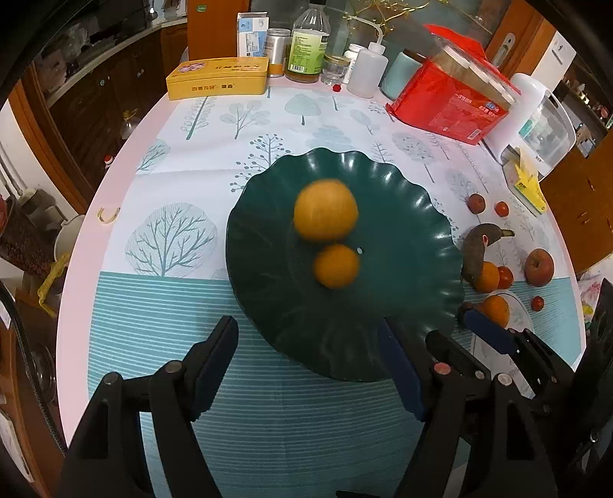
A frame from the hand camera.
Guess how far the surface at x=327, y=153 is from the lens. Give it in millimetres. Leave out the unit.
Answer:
249
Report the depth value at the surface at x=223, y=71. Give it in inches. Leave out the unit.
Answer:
11.2
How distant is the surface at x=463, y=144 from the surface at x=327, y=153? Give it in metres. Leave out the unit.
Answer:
0.413
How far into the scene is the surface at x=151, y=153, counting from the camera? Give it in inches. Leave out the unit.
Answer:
9.6
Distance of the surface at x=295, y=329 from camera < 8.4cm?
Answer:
No
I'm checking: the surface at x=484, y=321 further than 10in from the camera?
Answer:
No
